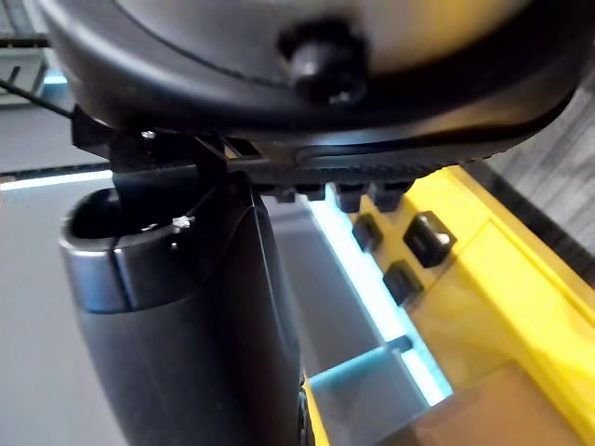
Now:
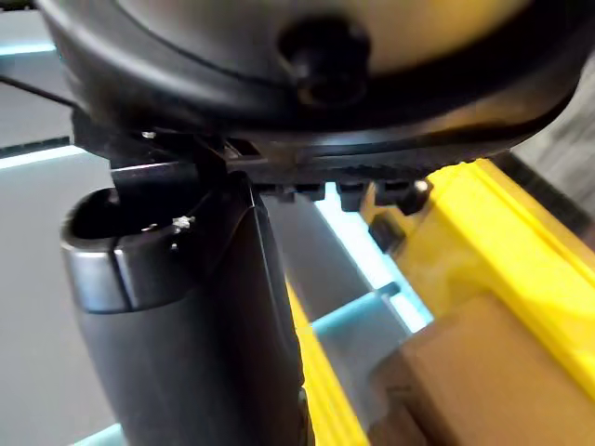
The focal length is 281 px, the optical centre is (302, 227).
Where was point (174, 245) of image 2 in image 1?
on the gripper
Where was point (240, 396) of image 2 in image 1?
on the gripper
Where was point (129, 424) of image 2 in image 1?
on the gripper
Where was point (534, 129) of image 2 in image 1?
on the gripper
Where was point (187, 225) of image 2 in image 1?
on the gripper
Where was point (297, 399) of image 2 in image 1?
on the gripper
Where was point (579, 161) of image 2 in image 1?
out of view
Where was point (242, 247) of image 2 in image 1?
on the gripper
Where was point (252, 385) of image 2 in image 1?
on the gripper
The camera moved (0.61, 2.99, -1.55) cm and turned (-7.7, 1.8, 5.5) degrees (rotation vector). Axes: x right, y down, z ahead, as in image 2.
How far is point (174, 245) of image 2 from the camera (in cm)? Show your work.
In image 1: it moves with the camera, so can't triangulate
Estimated depth: about 4.7 cm
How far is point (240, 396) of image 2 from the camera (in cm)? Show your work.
In image 1: it moves with the camera, so can't triangulate
Estimated depth: about 6.2 cm
